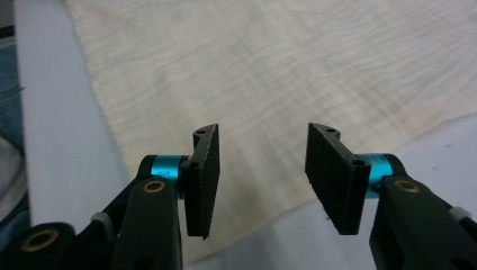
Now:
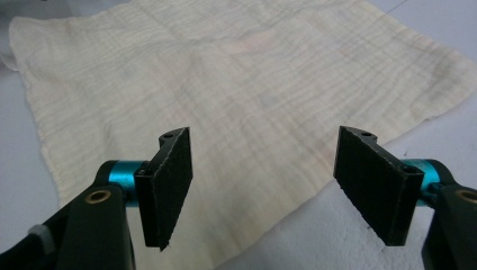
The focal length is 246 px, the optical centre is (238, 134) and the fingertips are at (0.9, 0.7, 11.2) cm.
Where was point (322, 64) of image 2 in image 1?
[389, 35]
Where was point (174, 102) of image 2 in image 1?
[231, 55]
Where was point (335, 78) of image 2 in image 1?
[405, 50]
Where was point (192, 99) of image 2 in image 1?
[251, 54]
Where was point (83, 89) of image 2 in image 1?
[133, 28]
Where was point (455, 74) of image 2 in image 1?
out of view
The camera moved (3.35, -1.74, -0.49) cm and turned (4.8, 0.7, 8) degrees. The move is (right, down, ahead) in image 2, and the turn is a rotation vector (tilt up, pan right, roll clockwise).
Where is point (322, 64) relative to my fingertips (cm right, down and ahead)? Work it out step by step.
Match in image 1: (389, 35)
Lens distortion: small
Corrected for the turn = (389, 35) rotated by (-4.8, -0.7, -8) degrees = (367, 40)
Parallax in x = 367 − 322 = 45 px
Pixels from centre = 367 − 238 = 129 px
Depth = (focal length × move right − pixels from centre × move ahead) / parallax = (246 × 3.35 − 129 × (-0.49)) / 45 = (824.1 − (-63.21)) / 45 = 887.31 / 45 = 19.7 cm
Right of the camera = (x − centre x) × depth / focal length = (322 − 238) × 19.7 / 246 = 6.7 cm
Down from the camera = (y − centre y) × depth / focal length = (64 − 134) × 19.7 / 246 = -5.6 cm
From the fingertips = (right, down, depth) − fingertips = (6.7, -5.6, 19.7) − (0.9, 0.7, 11.2) = (5.8, -6.3, 8.5) cm
Between the fingers? no
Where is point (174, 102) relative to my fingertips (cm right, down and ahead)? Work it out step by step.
Match in image 1: (231, 55)
Lens distortion: small
Corrected for the turn = (231, 55) rotated by (-4.8, -0.7, -8) degrees = (219, 79)
Parallax in x = 219 − 174 = 45 px
Pixels from centre = 219 − 238 = -19 px
Depth = (focal length × move right − pixels from centre × move ahead) / parallax = (246 × 3.35 − (-19) × (-0.49)) / 45 = (824.1 − 9.31) / 45 = 814.79 / 45 = 18.1 cm
Right of the camera = (x − centre x) × depth / focal length = (174 − 238) × 18.1 / 246 = -4.7 cm
Down from the camera = (y − centre y) × depth / focal length = (102 − 134) × 18.1 / 246 = -2.4 cm
From the fingertips = (right, down, depth) − fingertips = (-4.7, -2.4, 18.1) − (0.9, 0.7, 11.2) = (-5.6, -3.1, 6.9) cm
Between the fingers? no
